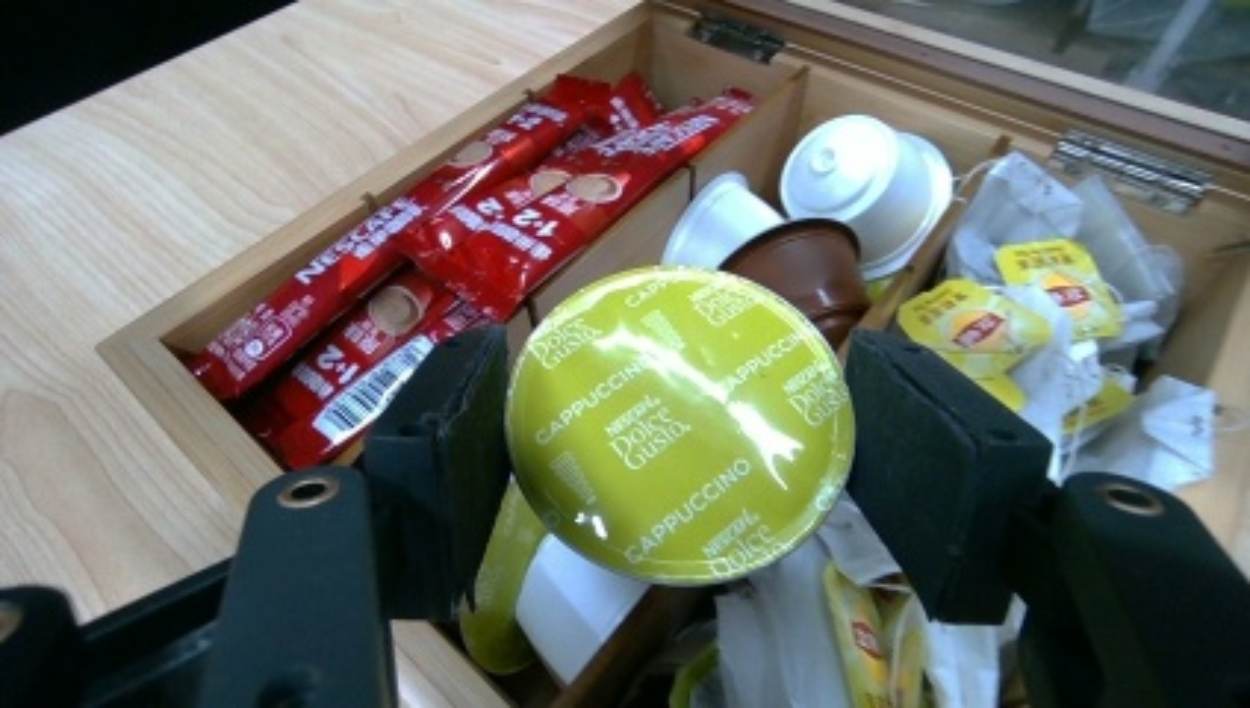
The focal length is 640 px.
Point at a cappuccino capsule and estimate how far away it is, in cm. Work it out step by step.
Pixel: (679, 423)
Edges: (508, 426), (853, 426)
Apparent span = 853 - 508 = 345 px
Actual span ≈ 4.7 cm
Depth = focal length · actual span / apparent span = 640 · 4.7 / 345 = 8.7 cm
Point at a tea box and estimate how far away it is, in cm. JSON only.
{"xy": [160, 346], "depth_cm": 16.1}
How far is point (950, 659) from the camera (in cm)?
11.5
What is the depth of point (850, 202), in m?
0.19
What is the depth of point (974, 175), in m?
0.19
